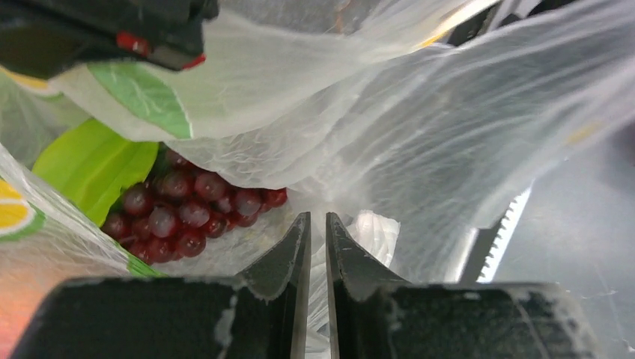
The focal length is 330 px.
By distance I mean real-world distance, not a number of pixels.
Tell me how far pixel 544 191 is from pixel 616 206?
99 millimetres

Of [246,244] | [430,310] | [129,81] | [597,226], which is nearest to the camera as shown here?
[430,310]

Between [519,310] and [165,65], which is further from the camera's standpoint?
[165,65]

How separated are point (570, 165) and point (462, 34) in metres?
0.20

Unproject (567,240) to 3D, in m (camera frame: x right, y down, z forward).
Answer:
(0.267, 0.065, 0.349)

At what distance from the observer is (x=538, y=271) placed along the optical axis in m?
0.34

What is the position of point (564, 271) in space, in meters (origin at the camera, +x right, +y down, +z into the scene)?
(0.257, 0.097, 0.342)

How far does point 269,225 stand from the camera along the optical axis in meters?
0.28

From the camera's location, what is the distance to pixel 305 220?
5.34 inches

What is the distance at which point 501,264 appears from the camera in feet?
1.07

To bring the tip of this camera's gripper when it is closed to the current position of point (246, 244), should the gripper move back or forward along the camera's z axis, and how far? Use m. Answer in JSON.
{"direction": "forward", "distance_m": 0.126}

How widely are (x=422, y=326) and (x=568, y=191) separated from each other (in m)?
0.42

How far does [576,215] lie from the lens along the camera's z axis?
14.05 inches

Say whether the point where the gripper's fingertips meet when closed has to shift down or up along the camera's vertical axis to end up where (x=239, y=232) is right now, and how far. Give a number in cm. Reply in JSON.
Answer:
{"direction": "down", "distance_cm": 2.5}

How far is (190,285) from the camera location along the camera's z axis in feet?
0.11

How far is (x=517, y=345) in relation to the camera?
3.0 centimetres

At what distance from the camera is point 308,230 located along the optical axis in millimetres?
125

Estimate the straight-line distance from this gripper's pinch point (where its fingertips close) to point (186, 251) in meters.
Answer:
0.14

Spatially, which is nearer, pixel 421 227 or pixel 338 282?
pixel 338 282

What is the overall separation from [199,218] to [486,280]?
286 mm

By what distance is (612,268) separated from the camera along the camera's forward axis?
0.36 m

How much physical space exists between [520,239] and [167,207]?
338mm

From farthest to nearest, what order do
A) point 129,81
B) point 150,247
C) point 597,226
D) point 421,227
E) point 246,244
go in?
1. point 597,226
2. point 246,244
3. point 150,247
4. point 421,227
5. point 129,81

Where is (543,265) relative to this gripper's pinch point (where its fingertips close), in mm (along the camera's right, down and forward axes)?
(234, 71, 188)

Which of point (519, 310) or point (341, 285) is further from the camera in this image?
point (341, 285)

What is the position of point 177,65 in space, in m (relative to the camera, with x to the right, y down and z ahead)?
(-0.037, -0.030, 0.082)

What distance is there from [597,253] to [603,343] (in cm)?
9.2
